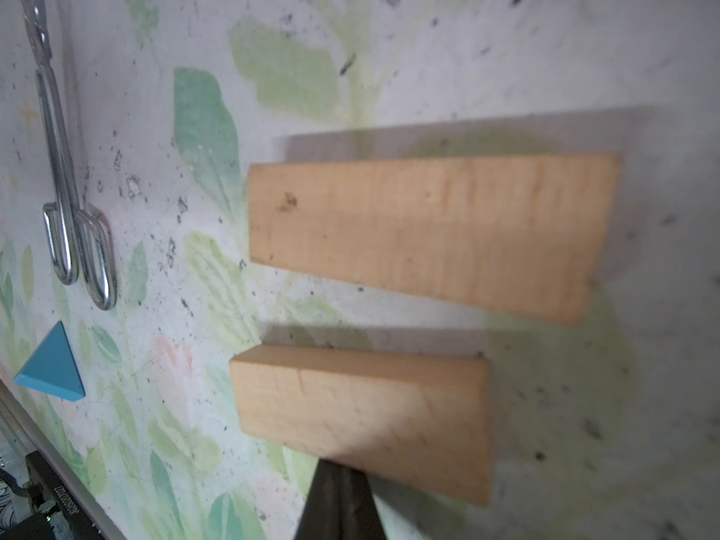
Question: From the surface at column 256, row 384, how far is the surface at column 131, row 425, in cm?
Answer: ~14.7 centimetres

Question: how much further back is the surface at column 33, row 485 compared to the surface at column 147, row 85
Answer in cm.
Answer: ~17.1 centimetres

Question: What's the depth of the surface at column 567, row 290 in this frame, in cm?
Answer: ~5.0 centimetres

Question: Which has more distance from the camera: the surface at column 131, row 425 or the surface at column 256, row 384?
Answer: The surface at column 131, row 425

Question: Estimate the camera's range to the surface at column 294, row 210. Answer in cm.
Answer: ~7.3 centimetres

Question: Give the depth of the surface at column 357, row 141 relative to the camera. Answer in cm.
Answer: ~7.9 centimetres

